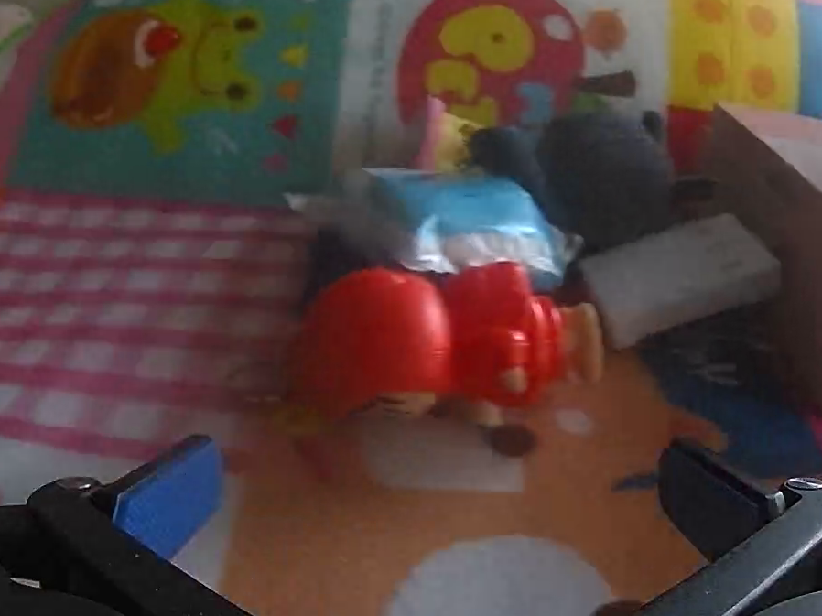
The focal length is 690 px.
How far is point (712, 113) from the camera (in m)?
0.364
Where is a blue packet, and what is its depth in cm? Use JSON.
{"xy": [463, 210], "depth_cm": 24.7}
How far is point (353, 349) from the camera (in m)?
0.198
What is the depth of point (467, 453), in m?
0.212
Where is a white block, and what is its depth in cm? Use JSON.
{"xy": [683, 275], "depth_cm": 26.7}
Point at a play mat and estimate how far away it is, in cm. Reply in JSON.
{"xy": [70, 293], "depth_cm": 27.8}
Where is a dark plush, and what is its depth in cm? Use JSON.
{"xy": [610, 165], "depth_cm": 29.5}
